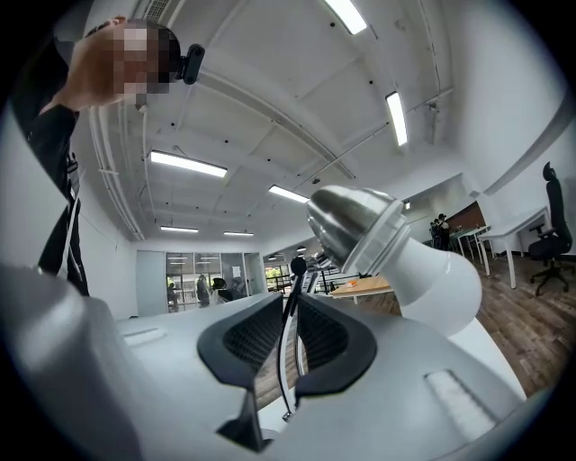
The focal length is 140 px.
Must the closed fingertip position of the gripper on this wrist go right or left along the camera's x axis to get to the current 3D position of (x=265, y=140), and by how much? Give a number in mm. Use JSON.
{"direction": "left", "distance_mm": 522}

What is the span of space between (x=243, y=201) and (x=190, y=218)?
2.407m

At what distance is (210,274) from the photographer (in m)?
4.781

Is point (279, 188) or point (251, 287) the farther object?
point (251, 287)

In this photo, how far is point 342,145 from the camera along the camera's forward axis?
8.628 ft

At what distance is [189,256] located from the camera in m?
4.462

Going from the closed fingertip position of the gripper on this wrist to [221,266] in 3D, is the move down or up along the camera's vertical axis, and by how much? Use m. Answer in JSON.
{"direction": "down", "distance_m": 1.660}

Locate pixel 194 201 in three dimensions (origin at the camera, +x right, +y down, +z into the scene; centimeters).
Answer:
(-313.3, -81.6, 378.5)

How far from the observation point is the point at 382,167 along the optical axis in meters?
3.185

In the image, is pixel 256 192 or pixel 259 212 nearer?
pixel 256 192

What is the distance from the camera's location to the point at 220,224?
5.668 m

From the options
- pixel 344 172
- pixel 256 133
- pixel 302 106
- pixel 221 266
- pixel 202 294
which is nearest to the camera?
pixel 302 106

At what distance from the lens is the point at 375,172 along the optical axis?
10.884 ft

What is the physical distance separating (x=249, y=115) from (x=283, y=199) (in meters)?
3.170

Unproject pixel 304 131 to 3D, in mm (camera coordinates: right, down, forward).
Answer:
(231, -1682, 2080)

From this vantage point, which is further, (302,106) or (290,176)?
(290,176)

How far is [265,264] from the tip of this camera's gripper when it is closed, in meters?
5.710

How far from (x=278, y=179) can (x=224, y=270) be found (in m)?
4.321

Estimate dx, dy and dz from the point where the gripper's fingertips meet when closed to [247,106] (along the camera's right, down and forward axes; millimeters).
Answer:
(-637, -1823, 1443)

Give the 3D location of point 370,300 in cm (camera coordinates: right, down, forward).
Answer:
(188.9, 177.3, 272.5)

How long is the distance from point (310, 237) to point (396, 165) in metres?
3.374

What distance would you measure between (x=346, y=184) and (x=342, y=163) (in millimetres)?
924

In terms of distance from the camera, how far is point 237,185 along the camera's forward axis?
3.573m

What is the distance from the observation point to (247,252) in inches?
232.36

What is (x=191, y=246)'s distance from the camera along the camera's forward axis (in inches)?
180.44

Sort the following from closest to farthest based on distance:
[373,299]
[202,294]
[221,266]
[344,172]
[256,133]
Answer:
[256,133]
[373,299]
[344,172]
[202,294]
[221,266]

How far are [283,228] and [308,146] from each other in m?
3.365
